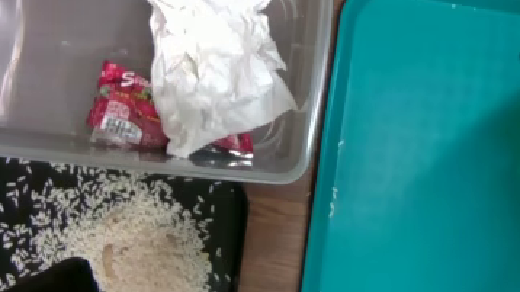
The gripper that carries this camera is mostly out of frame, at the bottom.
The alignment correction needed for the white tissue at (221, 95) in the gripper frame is 8.2 cm left and 7.7 cm down.
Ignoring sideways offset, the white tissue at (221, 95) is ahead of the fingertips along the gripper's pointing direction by 27.4 cm.
